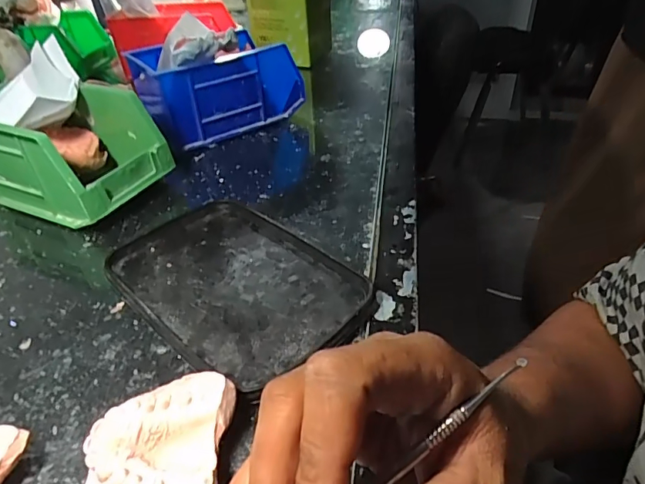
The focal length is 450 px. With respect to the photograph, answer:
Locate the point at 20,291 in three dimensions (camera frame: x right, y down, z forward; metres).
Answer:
(-0.219, 0.036, 0.336)

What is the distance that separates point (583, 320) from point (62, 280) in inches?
15.43

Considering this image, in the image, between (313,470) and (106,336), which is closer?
(313,470)

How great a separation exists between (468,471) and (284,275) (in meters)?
0.203

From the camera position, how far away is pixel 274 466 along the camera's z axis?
0.135 m

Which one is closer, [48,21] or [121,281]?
[121,281]

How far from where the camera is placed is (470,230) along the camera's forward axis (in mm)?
1660

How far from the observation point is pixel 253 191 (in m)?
0.429

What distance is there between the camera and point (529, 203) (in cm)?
167.7

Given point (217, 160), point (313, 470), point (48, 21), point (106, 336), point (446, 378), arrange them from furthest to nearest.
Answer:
point (48, 21) → point (217, 160) → point (106, 336) → point (446, 378) → point (313, 470)

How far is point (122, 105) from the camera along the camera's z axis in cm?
40.6

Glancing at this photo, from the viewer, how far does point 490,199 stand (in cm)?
169.8

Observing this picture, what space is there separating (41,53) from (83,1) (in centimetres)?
58.6

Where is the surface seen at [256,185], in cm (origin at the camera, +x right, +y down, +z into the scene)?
(-6.3, -5.4, 43.6)

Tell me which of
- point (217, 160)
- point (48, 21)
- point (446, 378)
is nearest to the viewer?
point (446, 378)

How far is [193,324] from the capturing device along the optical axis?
0.296 metres

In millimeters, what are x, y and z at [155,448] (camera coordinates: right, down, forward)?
(-80, 100, 220)

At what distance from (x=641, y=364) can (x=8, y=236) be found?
1.616 feet

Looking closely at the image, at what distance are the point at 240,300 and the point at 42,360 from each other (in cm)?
12.4

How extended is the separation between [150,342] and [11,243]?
0.187 metres

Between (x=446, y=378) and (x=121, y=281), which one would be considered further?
(x=121, y=281)

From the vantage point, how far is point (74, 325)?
1.001 ft

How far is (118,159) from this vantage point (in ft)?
1.519
